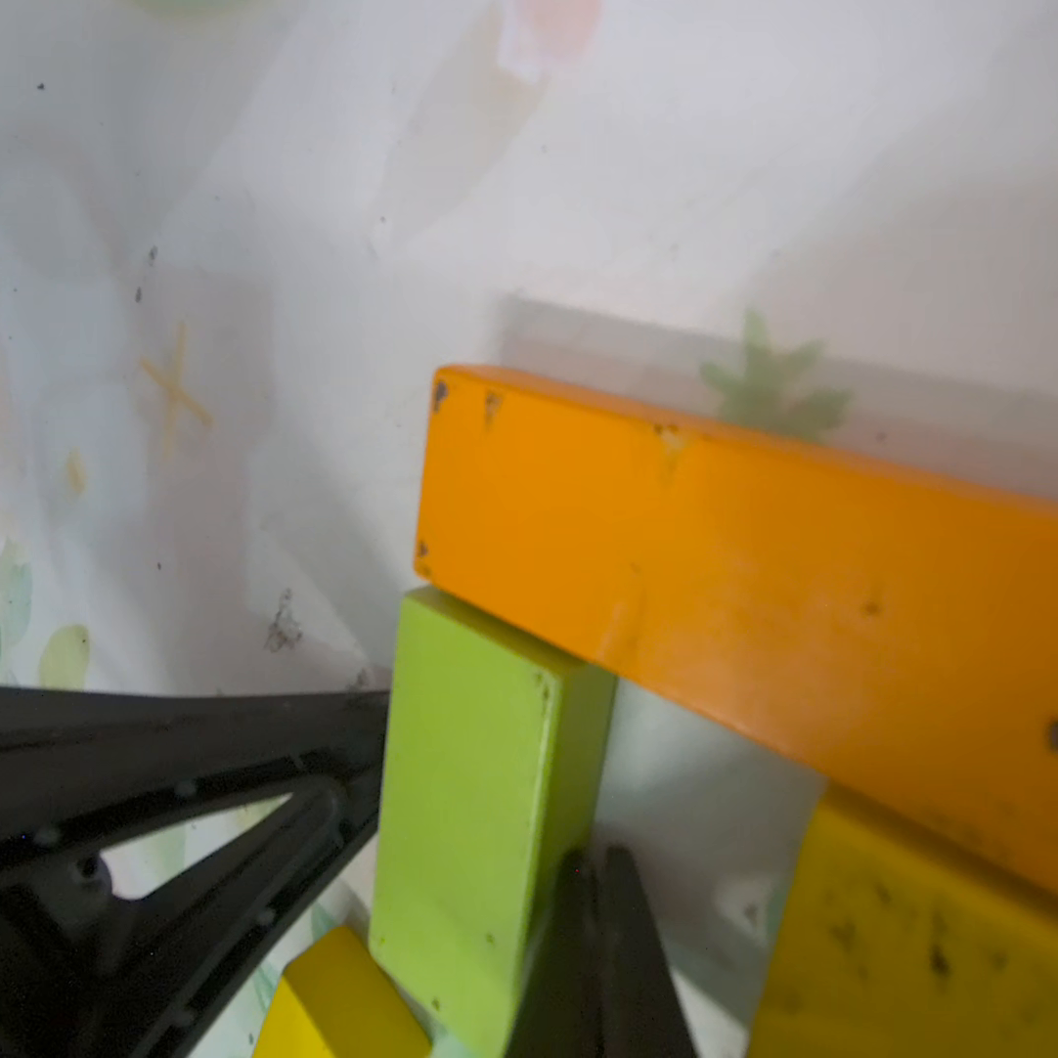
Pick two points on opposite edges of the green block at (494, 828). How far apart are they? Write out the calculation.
Actual size ≈ 3.2 cm
Opposite edges: (381, 811), (583, 843)
Size in pixels = √((583 - 381)² + (843 - 811)²) = 205 px
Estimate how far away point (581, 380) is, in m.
0.091
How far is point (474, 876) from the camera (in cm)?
9.2
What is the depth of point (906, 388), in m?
0.069
